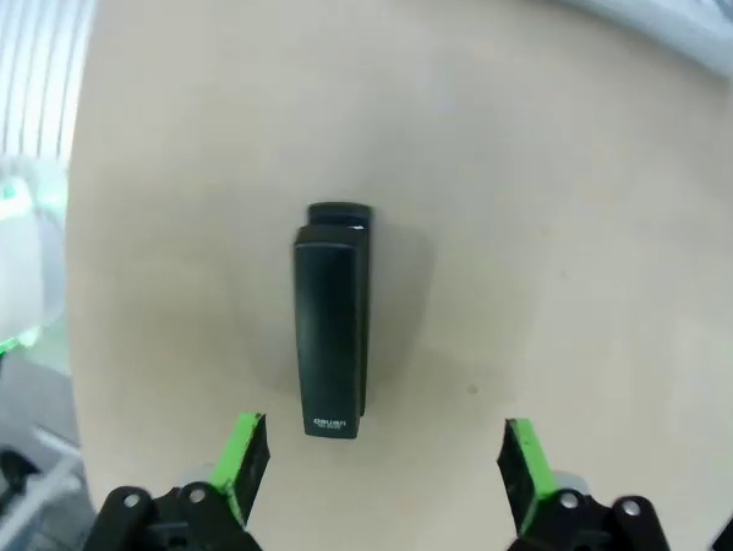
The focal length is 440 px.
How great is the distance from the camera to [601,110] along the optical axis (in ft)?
0.67

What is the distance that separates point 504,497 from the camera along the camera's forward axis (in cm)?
26.7

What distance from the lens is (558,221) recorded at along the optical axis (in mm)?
219

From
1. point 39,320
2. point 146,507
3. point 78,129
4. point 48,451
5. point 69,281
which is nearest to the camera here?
point 146,507

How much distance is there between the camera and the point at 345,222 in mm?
216

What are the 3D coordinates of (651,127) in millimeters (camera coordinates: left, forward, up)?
(-158, 203, 83)

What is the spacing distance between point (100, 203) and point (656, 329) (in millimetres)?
344

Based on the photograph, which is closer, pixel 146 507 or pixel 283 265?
pixel 146 507

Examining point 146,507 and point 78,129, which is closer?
point 146,507

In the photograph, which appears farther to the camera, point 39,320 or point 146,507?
point 39,320

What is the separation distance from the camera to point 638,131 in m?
0.20

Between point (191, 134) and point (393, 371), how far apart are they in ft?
0.56

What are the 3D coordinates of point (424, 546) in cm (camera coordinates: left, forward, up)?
(-4.3, 28.3, -19.8)

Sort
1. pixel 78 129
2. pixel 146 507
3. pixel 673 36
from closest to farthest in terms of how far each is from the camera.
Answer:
pixel 146 507 → pixel 673 36 → pixel 78 129

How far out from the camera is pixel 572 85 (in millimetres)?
201

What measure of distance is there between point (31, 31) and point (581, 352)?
578mm

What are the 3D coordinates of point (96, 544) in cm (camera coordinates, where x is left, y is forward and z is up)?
(5.9, 7.2, -5.8)

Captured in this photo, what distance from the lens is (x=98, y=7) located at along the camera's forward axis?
0.20 m

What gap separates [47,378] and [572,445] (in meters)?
1.70

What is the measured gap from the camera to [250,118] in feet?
0.70

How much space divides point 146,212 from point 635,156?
0.901 feet

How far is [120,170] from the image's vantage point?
224 millimetres

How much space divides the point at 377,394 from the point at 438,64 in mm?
182
